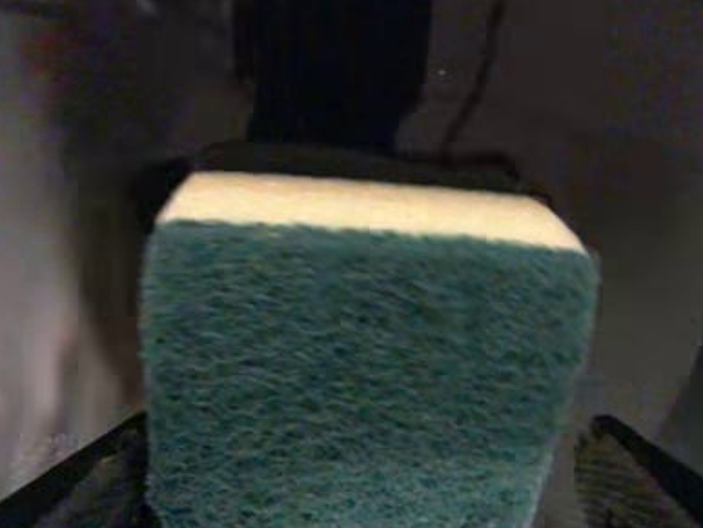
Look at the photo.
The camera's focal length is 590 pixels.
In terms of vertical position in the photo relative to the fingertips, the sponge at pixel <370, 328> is further up.
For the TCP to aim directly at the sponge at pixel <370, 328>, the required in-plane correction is 0.00m right and 0.03m up.
